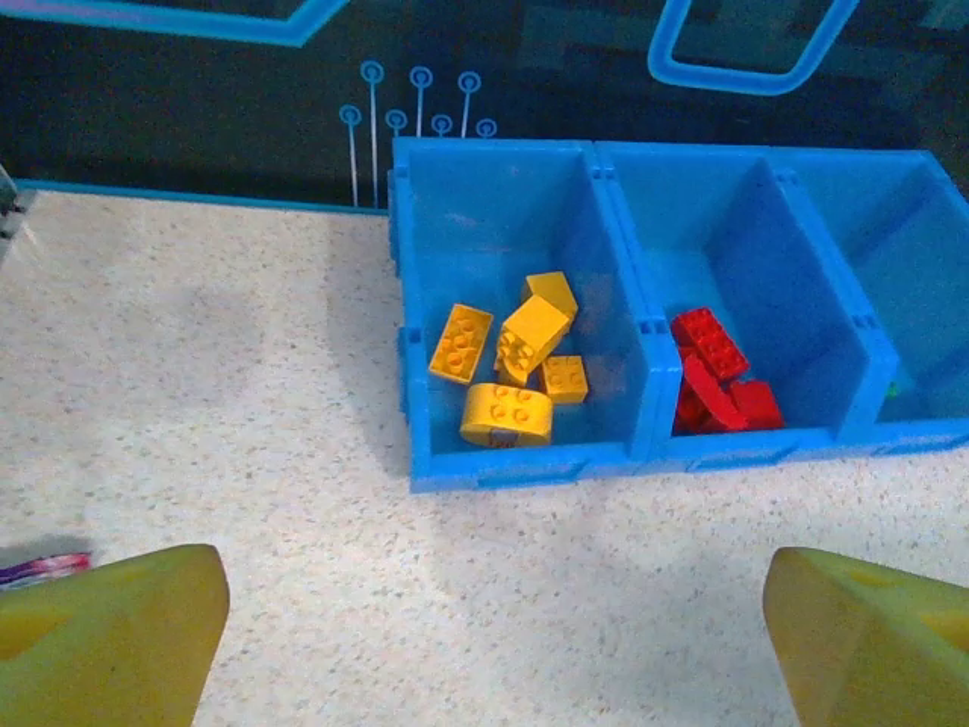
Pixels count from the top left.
In this image, the tray located at (523, 462) sits on the gripper's right.
Along the tool axis, the tray located at (523, 462) sits beyond the tool tip by 0.23 m.
